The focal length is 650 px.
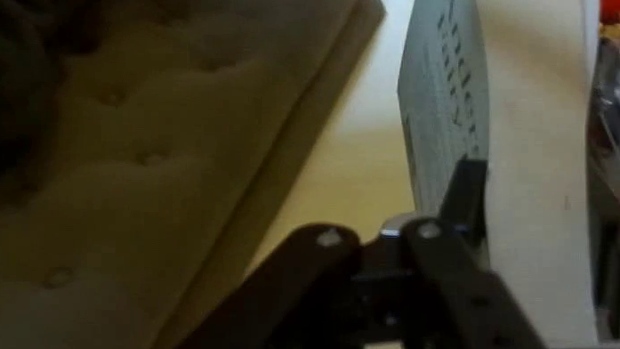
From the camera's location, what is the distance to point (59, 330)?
24.61 inches

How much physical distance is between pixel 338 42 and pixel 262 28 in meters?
0.122

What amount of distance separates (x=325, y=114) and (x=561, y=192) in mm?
751

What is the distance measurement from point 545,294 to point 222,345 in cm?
7.5

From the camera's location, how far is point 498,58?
0.479 feet

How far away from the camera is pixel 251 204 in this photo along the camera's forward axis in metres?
0.763

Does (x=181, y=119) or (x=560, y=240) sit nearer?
(x=560, y=240)

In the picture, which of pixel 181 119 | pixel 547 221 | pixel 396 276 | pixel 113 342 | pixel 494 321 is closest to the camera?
pixel 494 321

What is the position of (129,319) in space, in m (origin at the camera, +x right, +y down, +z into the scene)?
(-0.160, 0.129, 0.633)

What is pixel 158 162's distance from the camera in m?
0.746

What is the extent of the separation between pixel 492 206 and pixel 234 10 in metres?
0.759

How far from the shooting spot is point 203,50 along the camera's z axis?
2.726ft

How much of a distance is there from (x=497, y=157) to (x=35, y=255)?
2.062 feet

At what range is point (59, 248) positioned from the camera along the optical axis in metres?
0.688

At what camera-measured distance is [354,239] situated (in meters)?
0.127

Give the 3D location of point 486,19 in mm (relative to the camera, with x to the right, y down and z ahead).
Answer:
(41, -36, 147)

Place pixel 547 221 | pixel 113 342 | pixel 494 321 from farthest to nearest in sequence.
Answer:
1. pixel 113 342
2. pixel 547 221
3. pixel 494 321

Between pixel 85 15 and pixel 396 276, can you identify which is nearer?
pixel 396 276

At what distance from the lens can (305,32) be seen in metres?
0.852

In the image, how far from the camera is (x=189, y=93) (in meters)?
0.791

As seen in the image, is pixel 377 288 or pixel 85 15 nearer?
pixel 377 288

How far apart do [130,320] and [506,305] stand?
57.8cm

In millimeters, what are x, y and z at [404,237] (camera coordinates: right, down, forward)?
(18, 12, 127)
